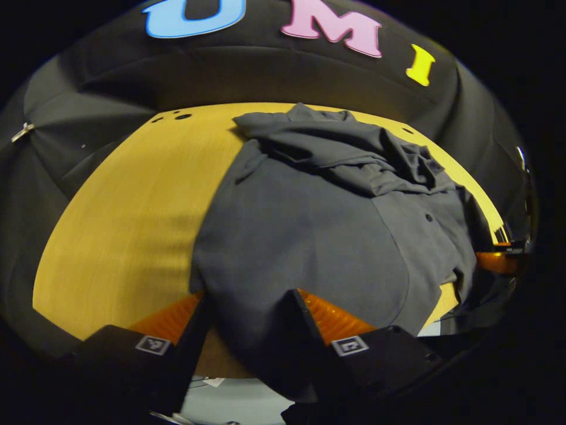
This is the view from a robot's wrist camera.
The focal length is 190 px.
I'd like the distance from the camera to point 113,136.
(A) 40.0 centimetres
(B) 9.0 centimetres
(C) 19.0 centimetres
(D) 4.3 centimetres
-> A
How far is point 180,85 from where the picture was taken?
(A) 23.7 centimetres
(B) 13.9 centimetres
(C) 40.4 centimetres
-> C
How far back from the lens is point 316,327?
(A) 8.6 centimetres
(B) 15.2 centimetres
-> A
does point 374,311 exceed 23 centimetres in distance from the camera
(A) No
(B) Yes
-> A
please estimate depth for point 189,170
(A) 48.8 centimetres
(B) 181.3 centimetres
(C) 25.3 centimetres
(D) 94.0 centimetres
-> C
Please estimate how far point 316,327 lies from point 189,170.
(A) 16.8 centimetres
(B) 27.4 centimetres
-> B
